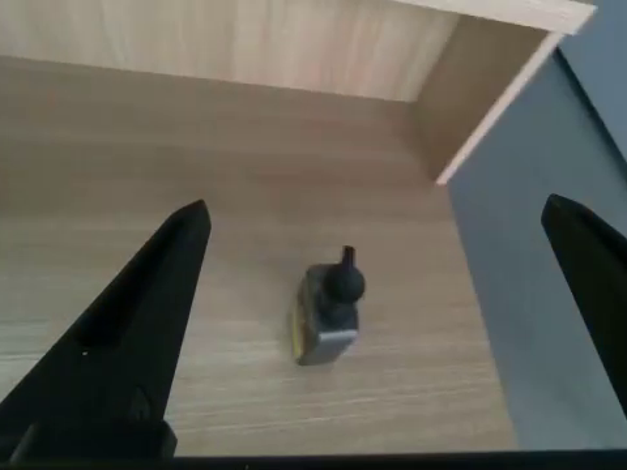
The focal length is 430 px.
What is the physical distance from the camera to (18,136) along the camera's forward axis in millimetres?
447

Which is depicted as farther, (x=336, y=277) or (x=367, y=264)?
(x=367, y=264)

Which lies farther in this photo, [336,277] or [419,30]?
[419,30]

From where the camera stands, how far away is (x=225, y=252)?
1.444ft

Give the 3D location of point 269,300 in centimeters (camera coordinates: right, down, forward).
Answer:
(-4.3, 6.5, 42.6)

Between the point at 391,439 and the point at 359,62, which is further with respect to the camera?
the point at 359,62

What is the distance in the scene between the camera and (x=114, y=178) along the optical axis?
0.450 meters

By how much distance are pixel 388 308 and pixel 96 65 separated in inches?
17.01

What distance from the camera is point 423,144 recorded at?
0.578 m

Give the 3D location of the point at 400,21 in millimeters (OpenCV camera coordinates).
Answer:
(99, -243, 476)

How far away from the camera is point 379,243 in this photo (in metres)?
0.490

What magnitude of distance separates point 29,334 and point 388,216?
372mm

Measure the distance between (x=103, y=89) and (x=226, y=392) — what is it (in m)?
0.364

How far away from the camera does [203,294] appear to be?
1.358ft

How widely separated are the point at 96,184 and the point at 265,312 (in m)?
0.215

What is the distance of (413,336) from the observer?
0.444 meters

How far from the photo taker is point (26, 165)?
43.6cm
